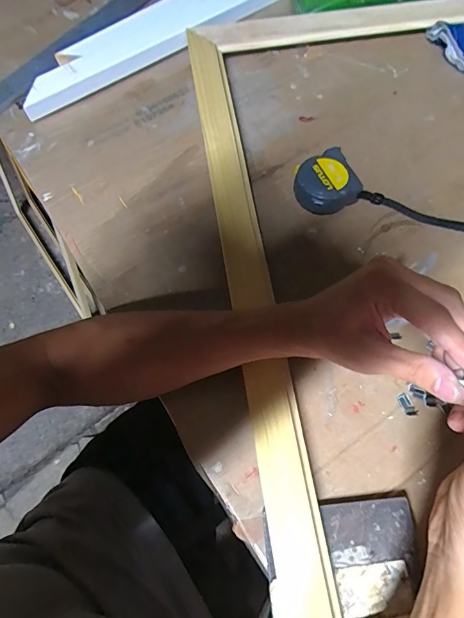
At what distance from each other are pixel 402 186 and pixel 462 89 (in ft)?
0.572

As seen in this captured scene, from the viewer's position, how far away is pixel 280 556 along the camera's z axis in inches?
12.15

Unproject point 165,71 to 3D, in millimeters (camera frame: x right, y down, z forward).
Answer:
(-88, -313, 530)

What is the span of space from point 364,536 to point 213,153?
1.273ft

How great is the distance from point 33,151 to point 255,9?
0.354 meters

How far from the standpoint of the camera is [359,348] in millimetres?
253

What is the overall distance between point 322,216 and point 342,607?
1.130 ft

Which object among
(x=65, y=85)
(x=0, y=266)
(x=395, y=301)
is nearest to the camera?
(x=395, y=301)

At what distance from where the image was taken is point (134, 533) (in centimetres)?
42.1

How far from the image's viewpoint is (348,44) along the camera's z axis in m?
0.525

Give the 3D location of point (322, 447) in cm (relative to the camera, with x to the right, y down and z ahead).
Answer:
(7.7, 11.8, 34.9)

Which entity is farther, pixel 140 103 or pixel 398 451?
pixel 140 103

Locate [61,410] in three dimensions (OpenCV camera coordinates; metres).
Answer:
(-0.473, 0.281, 1.154)

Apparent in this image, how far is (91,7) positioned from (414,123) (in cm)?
50.4

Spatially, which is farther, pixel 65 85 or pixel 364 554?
pixel 65 85

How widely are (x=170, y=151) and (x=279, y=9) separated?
0.288 meters

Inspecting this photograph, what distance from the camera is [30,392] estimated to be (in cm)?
30.7

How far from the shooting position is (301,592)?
296mm

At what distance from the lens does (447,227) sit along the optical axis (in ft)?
1.392

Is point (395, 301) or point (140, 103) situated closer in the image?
point (395, 301)

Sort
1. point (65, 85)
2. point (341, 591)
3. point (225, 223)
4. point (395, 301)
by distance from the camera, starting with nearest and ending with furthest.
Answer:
1. point (395, 301)
2. point (341, 591)
3. point (225, 223)
4. point (65, 85)

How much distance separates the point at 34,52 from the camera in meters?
0.554

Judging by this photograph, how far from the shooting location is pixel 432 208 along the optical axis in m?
0.435
